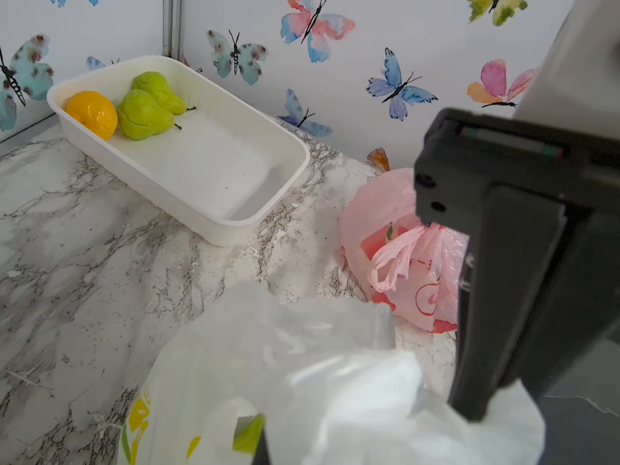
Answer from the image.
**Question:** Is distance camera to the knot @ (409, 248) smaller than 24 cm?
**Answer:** No

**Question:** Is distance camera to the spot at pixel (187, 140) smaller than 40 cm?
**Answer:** No

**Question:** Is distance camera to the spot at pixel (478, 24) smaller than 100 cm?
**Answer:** Yes

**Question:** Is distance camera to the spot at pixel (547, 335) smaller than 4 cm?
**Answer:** No

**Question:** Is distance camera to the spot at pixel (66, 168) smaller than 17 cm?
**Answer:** No

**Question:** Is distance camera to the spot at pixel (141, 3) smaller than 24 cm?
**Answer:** No

